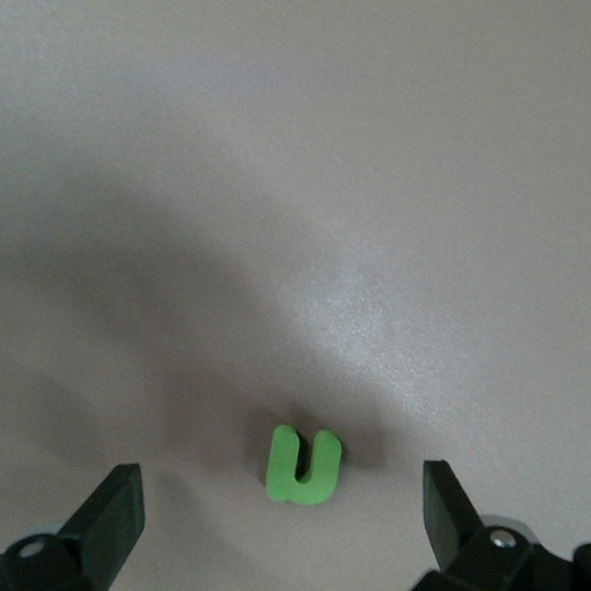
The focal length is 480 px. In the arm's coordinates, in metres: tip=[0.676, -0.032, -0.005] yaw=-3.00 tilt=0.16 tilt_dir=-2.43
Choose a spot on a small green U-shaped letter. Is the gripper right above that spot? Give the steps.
Small green U-shaped letter: pixel (285, 467)
Going straight down, the gripper lands at: (284, 470)
Error right in the image ≈ -0.001 m
Error up in the image ≈ 0.003 m
Image right, in the arm's axes = (cos(yaw), sin(yaw)) = (cos(-3.00), sin(-3.00)) = (-0.990, -0.141)
Image up, in the arm's axes = (-sin(yaw), cos(yaw)) = (0.141, -0.990)
Move = error right × image right + error up × image up = -0.001 × (-0.990, -0.141) + 0.003 × (0.141, -0.990) = (0.001, -0.003) m
Target = tip + move = (0.676, -0.032) + (0.001, -0.003) = (0.677, -0.035) m
Length of the move = √(0.001² + (-0.003)²) = 0.003 m
Lined up (within 0.02 m)? 0.003 < 0.02, so yes
